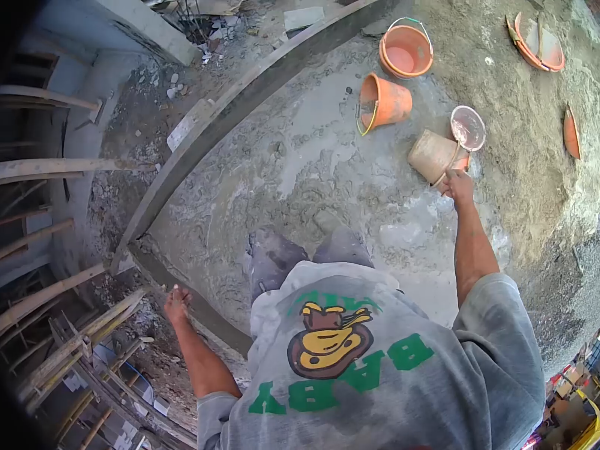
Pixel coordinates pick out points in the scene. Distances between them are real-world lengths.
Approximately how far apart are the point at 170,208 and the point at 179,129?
0.405 m

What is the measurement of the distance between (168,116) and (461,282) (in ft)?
5.142

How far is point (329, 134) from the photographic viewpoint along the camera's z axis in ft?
3.595

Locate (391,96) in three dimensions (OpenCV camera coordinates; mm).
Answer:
(379, -557, 831)

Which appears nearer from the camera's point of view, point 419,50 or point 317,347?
point 317,347

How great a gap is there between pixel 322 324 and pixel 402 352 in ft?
0.446

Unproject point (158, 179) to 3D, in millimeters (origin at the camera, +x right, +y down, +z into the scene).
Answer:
(-690, -213, 952)

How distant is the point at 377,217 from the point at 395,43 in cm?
100.5

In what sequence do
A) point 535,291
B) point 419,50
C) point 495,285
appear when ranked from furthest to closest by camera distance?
point 535,291, point 419,50, point 495,285

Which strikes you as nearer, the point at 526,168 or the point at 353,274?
the point at 353,274

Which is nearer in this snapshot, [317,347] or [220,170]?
[317,347]

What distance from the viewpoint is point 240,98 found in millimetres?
866

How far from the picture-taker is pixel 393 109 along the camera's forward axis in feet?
2.858

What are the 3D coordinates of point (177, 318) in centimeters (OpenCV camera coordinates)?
(-28.1, 20.6, 43.8)

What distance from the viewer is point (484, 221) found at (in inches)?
42.02

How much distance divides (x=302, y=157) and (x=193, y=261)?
802 millimetres

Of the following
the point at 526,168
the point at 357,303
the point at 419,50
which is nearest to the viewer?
the point at 357,303

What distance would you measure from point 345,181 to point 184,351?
1.011 metres

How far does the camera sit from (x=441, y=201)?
1.075 meters

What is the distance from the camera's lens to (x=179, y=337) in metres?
0.404

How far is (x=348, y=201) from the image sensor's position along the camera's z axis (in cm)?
115.6

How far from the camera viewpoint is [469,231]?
0.356 meters

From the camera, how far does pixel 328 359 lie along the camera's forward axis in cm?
23.1
